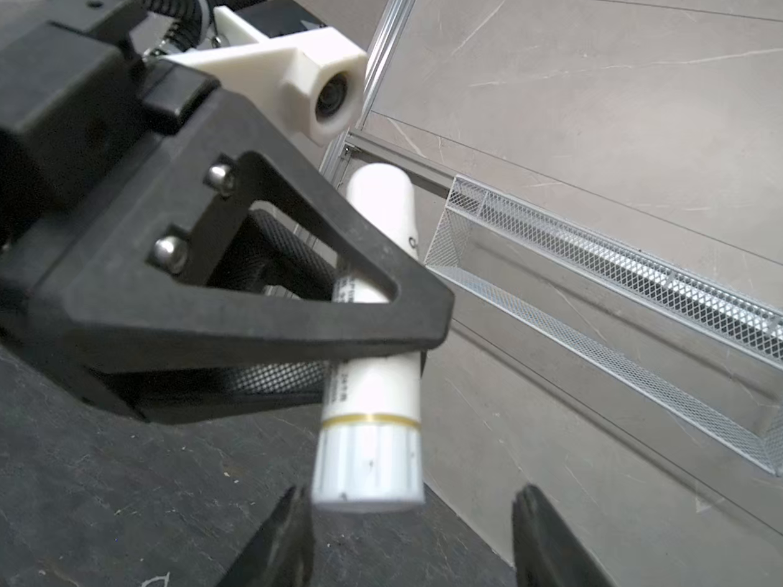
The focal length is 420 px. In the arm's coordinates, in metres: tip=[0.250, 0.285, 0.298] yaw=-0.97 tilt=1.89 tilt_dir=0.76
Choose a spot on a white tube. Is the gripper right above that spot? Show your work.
White tube: at (371, 406)
Where the gripper would land: (410, 502)
Gap right in the image ≈ -0.016 m
Gap up in the image ≈ 0.005 m
Image right, in the arm's axes = (cos(yaw), sin(yaw)) = (cos(-0.97), sin(-0.97)) = (0.565, -0.825)
Image up, in the arm's axes = (-sin(yaw), cos(yaw)) = (0.825, 0.565)
Move = gap right · image right + gap up · image up = -0.016 · (0.565, -0.825) + 0.005 · (0.825, 0.565) = (-0.005, 0.016) m
New position = tip + move = (0.250, 0.285) + (-0.005, 0.016) = (0.245, 0.301) m
Length of the move = √((-0.005)² + 0.016²) = 0.017 m
Lined up (within 0.02 m)? 0.017 < 0.02, so yes
